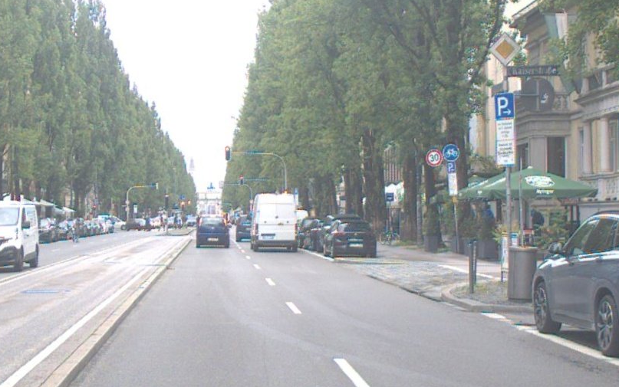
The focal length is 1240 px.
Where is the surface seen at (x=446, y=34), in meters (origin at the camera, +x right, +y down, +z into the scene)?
(5.14, -5.74, 47.58)

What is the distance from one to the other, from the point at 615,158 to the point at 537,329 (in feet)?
114

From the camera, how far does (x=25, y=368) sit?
37.5 feet

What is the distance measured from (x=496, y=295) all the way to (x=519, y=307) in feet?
6.56

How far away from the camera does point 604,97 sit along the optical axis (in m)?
47.2

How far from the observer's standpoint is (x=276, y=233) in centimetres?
5556

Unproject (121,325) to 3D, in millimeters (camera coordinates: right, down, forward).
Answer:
(-2605, 1745, 16988)

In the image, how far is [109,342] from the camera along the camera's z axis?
588 inches

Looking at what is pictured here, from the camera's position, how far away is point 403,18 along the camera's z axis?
164ft

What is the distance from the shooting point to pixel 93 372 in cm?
1209

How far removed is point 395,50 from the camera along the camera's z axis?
190 ft

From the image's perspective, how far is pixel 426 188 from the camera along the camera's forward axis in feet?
185

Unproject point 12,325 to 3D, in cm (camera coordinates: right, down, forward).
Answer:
(-389, 164, 1598)

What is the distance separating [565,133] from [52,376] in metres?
48.4

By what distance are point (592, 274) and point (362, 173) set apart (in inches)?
2342

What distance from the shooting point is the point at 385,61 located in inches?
2213

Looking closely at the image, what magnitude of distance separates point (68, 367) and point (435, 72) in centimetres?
4005
